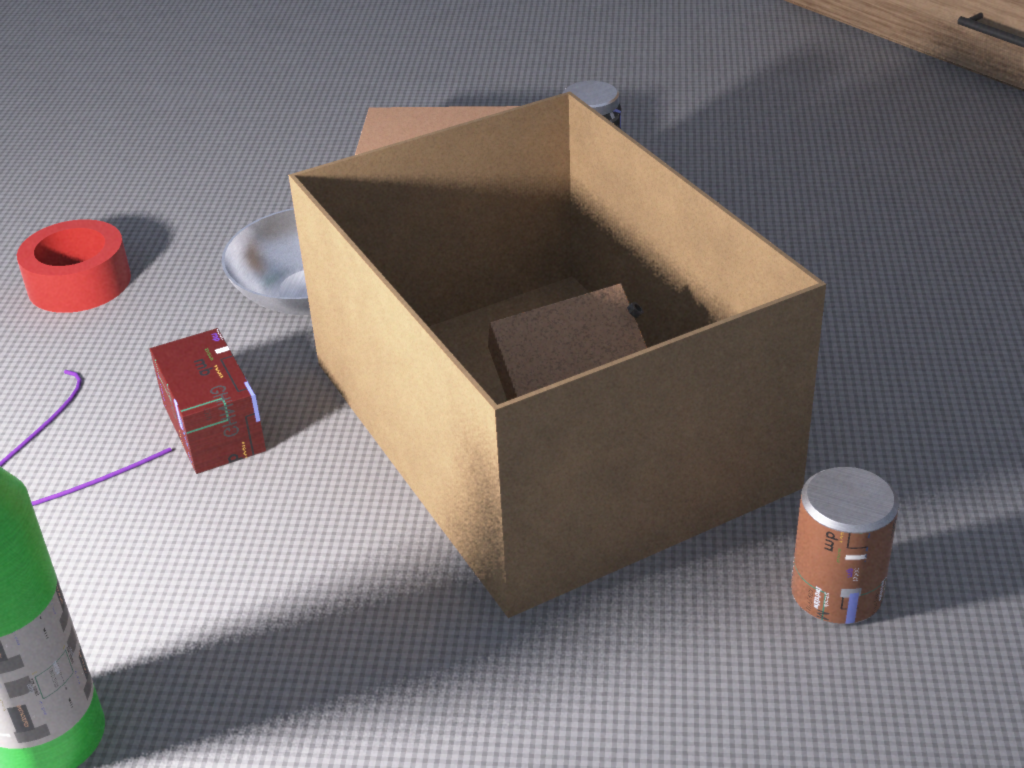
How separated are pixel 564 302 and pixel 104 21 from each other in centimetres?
118.2

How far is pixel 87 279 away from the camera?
152.4 cm

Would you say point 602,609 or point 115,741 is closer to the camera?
point 115,741

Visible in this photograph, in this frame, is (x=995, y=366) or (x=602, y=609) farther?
(x=995, y=366)

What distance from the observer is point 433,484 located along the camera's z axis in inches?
48.46

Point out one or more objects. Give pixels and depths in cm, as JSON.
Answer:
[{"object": "can", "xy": [843, 544], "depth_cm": 109.0}, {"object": "box", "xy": [208, 400], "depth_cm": 129.8}]

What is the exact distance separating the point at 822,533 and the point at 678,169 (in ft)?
2.406

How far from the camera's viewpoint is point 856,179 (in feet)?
5.540

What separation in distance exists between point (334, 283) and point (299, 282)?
0.897 feet

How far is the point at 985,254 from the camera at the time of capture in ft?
5.098

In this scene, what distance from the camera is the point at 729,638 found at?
1.142 meters

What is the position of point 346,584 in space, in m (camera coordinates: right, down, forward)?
(-0.140, 0.169, 1.207)

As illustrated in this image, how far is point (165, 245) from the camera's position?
1639 mm

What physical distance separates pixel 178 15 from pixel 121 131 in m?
0.361

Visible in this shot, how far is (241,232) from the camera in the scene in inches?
61.29

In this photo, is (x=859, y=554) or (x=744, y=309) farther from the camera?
(x=744, y=309)

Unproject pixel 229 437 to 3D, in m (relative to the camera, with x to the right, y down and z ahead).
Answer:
(-0.260, 0.049, 1.318)

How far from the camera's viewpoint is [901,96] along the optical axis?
6.057 feet
